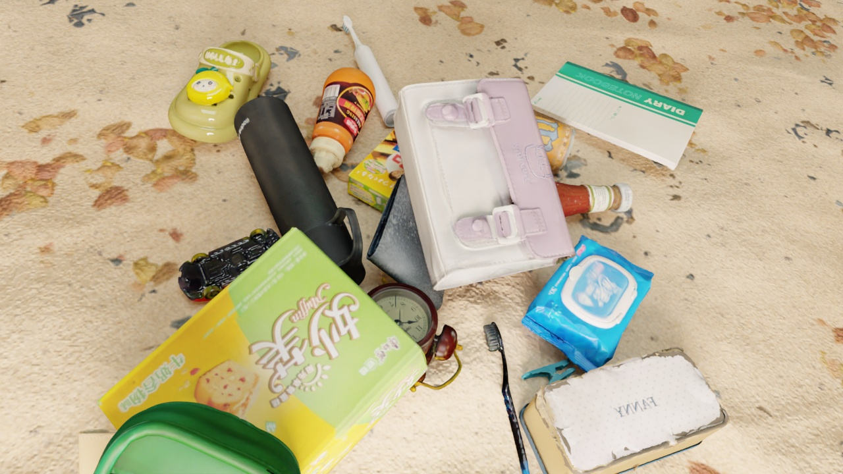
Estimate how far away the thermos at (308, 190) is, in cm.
64.2
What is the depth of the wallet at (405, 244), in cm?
63.5
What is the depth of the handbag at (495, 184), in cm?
60.9
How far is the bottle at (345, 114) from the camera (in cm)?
72.8
